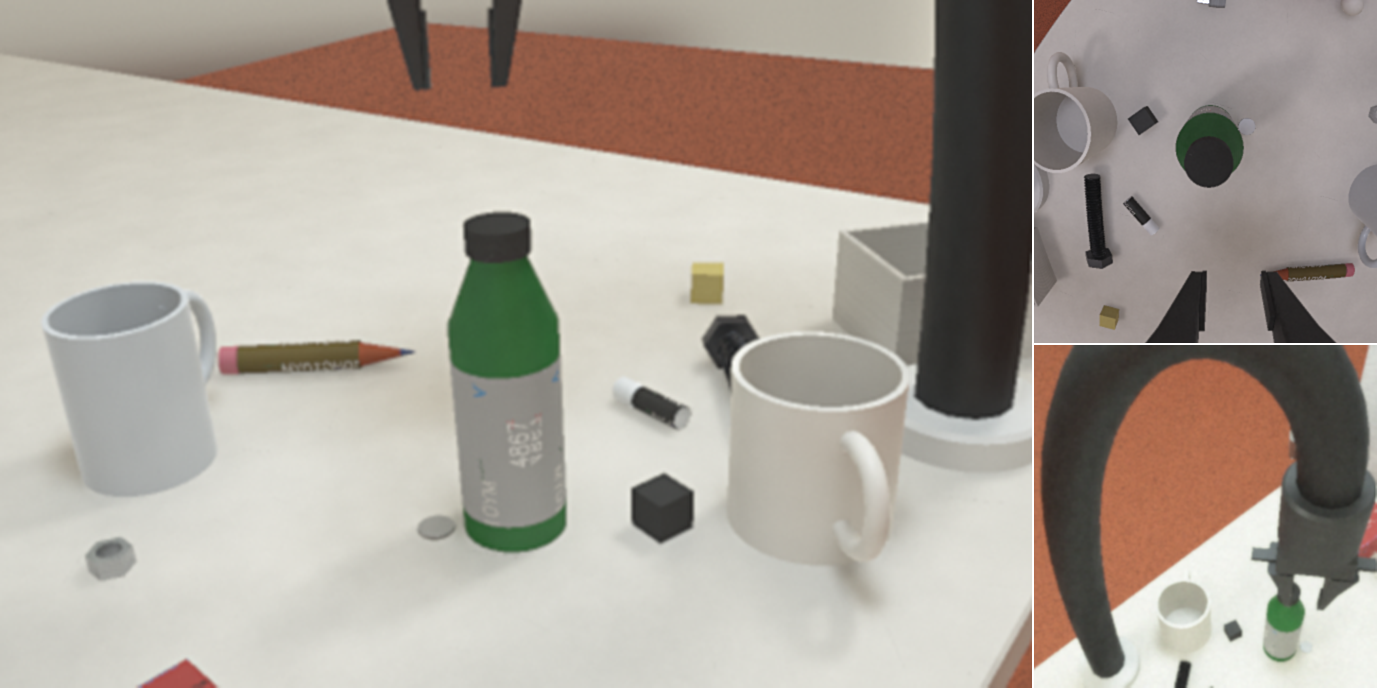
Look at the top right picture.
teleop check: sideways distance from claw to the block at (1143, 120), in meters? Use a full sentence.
The off-center distance of the block at (1143, 120) from the gripper centerline is 0.09 m to the left.
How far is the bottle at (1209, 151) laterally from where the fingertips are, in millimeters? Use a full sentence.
The TCP must translate sideways to align with the bottle at (1209, 151), by 14 mm to the left.
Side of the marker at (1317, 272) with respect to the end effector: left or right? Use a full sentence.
Relative to the gripper, the marker at (1317, 272) is on the right.
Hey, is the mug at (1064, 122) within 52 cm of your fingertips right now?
Yes
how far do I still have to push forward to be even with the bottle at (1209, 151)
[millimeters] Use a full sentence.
The approach-axis offset between the TCP and the bottle at (1209, 151) is 51 mm.
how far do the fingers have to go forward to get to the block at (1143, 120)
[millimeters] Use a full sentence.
The forward offset of the block at (1143, 120) from the gripper's fingertips along the approach axis is 186 mm.
